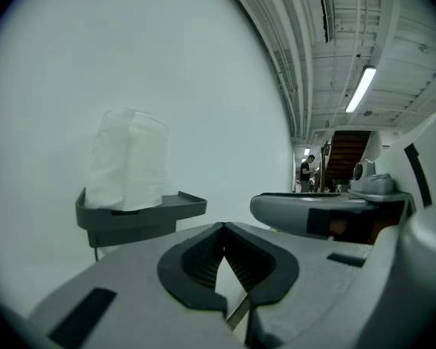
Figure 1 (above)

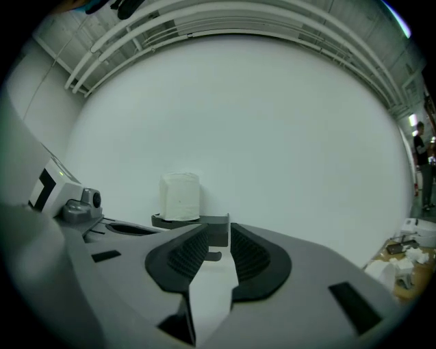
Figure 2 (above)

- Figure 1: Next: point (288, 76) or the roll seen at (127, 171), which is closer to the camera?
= roll seen at (127, 171)
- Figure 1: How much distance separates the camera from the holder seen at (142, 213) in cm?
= 10.1
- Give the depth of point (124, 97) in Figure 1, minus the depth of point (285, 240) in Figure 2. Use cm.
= 7.7
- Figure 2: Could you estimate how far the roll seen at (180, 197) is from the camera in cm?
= 19.3
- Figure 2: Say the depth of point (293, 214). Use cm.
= 24.7
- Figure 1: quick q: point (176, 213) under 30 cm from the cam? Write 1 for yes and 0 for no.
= 1
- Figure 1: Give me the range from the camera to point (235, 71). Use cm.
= 39.9
